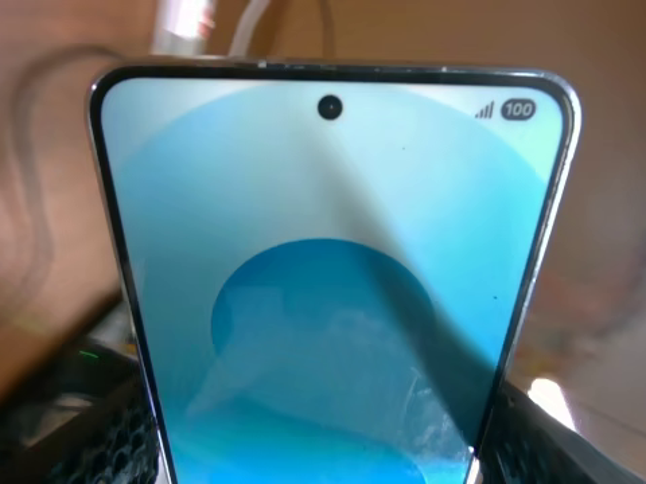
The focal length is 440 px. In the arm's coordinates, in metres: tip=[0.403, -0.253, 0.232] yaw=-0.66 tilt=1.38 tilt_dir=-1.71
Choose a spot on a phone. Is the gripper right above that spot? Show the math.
Phone: pixel (330, 194)
Where the gripper would land: (316, 397)
Gap right in the image: about 0.036 m
Gap up in the image: about 0.032 m
Image right, in the arm's axes = (cos(yaw), sin(yaw)) = (cos(-0.66), sin(-0.66)) = (0.790, -0.613)
Image up, in the arm's axes = (-sin(yaw), cos(yaw)) = (0.613, 0.790)
Move = gap right * image right + gap up * image up = 0.036 * (0.790, -0.613) + 0.032 * (0.613, 0.790) = (0.048, 0.003) m
Goal = tip + move = (0.403, -0.253) + (0.048, 0.003) = (0.451, -0.250) m
Distance to move = sqrt(0.048^2 + 0.003^2) = 0.048 m
Lined up (within 0.02 m)? 0.048 >= 0.02, so no
